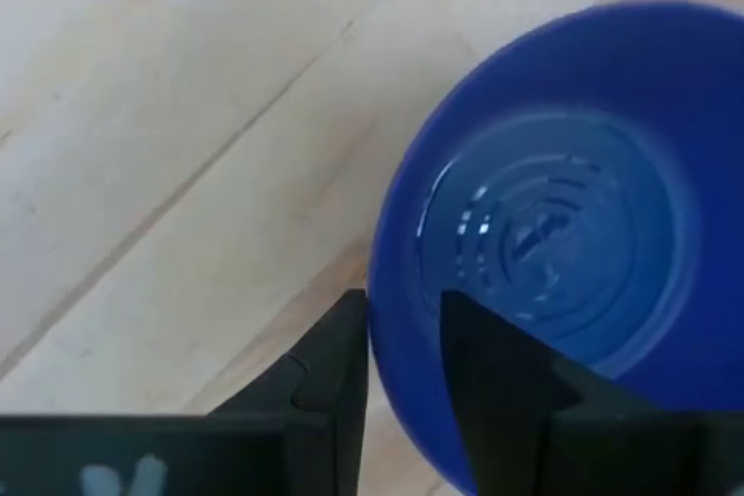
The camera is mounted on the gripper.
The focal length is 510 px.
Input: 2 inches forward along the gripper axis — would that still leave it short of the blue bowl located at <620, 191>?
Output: no
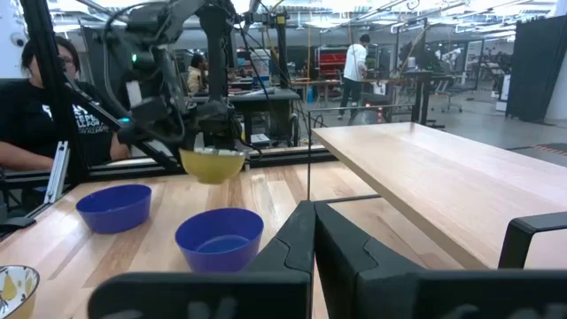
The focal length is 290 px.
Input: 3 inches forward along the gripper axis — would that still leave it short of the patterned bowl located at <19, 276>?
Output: yes
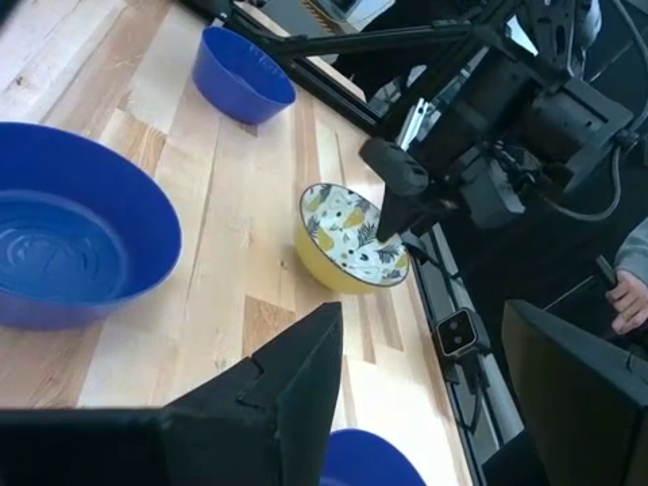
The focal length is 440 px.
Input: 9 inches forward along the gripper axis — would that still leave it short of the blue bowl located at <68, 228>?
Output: no
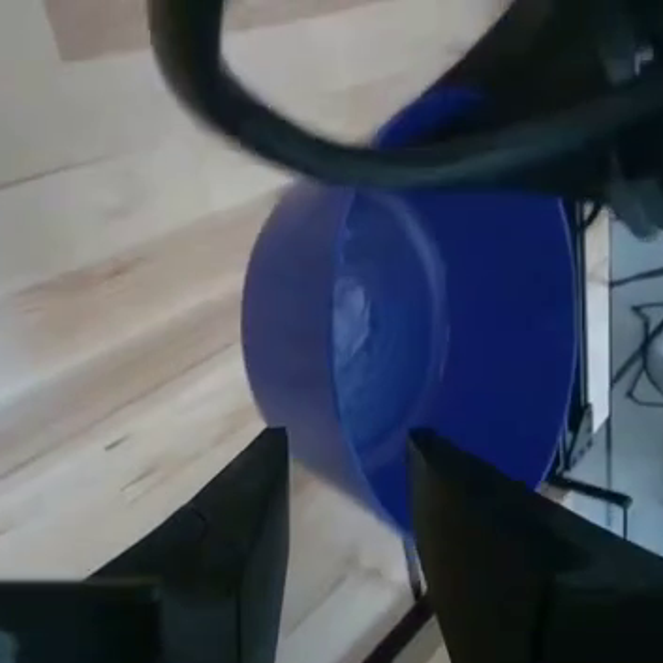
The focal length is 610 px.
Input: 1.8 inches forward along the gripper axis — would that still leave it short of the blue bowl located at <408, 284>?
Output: yes
